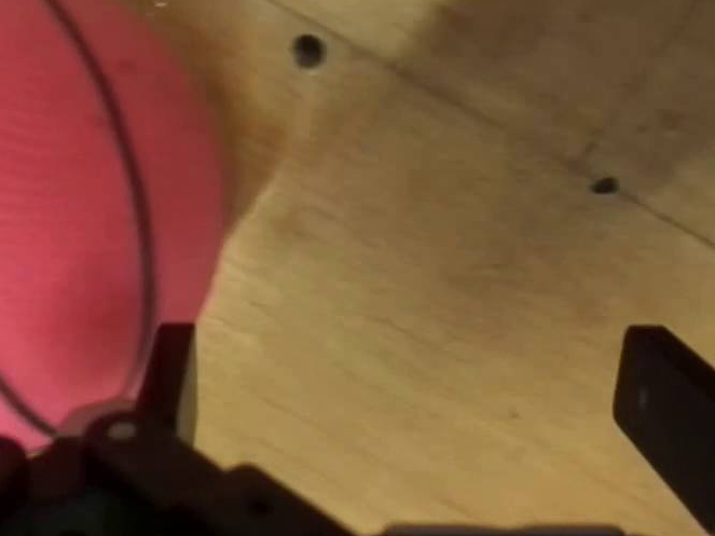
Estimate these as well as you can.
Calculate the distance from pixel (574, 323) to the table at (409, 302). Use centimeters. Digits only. 5.0
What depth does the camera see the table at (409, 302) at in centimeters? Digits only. 25.1
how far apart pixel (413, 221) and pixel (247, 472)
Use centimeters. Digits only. 15.0
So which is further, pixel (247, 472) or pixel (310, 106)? pixel (310, 106)
